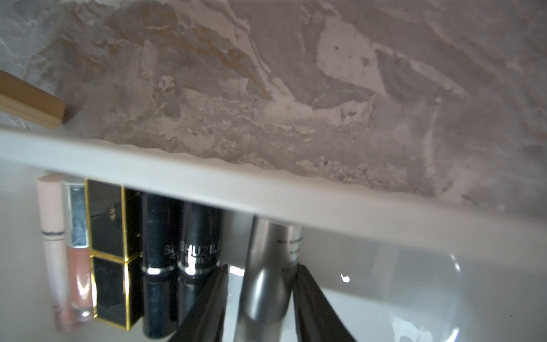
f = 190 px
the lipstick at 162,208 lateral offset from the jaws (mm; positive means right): -51
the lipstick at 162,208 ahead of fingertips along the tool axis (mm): 8
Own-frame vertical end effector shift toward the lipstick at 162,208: up
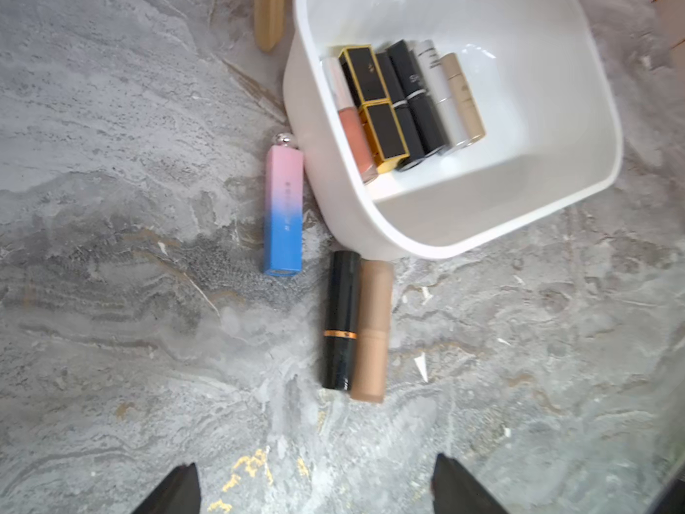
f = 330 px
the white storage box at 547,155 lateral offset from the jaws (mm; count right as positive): 196
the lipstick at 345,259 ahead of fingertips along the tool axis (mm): 123
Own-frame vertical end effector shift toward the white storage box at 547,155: up
